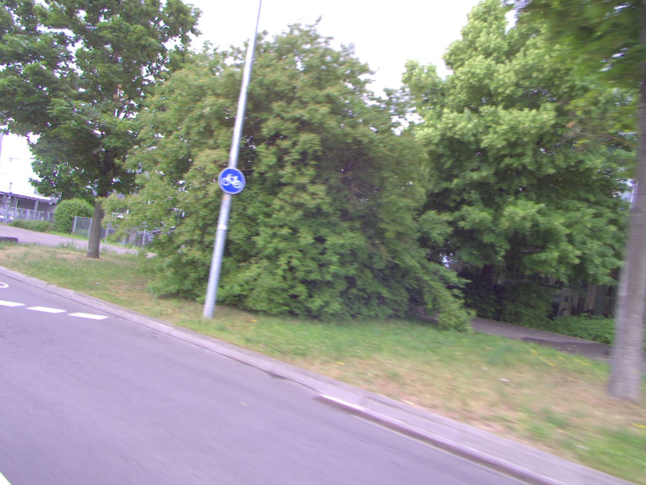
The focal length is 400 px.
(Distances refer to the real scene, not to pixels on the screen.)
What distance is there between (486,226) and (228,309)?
7.32 meters

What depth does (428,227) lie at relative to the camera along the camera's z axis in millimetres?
8873

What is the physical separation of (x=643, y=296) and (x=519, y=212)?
5321 millimetres

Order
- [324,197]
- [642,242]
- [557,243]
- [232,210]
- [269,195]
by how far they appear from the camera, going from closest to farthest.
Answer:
[642,242] < [324,197] < [232,210] < [269,195] < [557,243]

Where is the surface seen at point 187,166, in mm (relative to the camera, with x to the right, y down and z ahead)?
(-2946, -1584, 8962)

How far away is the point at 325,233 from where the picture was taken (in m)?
7.27

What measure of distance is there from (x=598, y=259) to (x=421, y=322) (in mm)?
5637

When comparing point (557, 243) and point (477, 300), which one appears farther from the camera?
point (477, 300)

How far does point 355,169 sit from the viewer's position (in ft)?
28.9

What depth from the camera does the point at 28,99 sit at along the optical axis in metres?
11.1

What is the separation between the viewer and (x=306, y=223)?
24.2 feet

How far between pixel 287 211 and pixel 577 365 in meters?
5.95

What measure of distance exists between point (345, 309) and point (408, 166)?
3201 millimetres

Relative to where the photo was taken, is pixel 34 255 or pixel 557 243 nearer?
pixel 557 243

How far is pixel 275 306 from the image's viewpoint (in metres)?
7.48

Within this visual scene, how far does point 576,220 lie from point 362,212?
6990 mm

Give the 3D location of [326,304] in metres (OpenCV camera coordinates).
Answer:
(0.07, 1.10, 7.39)

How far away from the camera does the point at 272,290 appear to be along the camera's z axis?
7.35 metres

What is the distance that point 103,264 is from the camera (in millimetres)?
11919

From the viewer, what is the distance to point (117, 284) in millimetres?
8913

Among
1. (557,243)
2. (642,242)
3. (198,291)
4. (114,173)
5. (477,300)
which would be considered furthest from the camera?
(477,300)

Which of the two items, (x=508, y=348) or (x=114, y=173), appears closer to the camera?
(x=508, y=348)

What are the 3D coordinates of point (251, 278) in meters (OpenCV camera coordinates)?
(-1.35, 0.66, 7.61)
